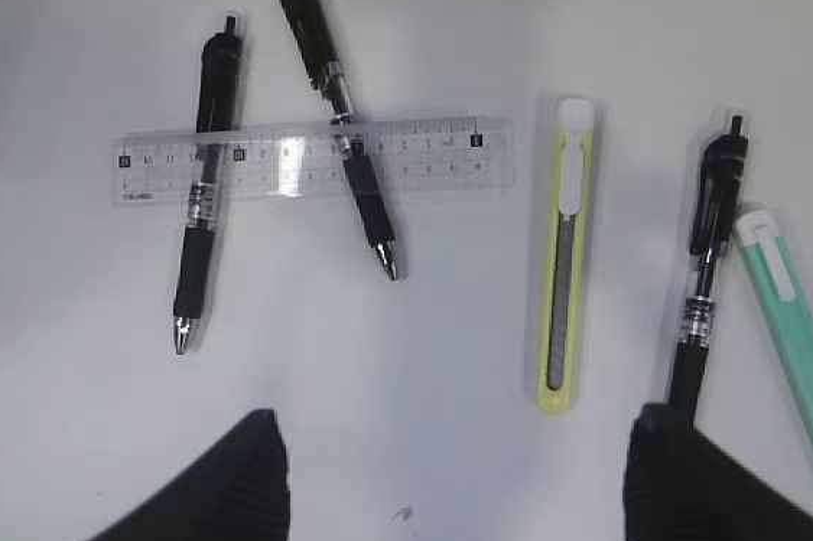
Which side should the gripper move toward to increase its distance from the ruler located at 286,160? Right
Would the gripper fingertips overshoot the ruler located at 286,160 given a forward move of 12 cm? No
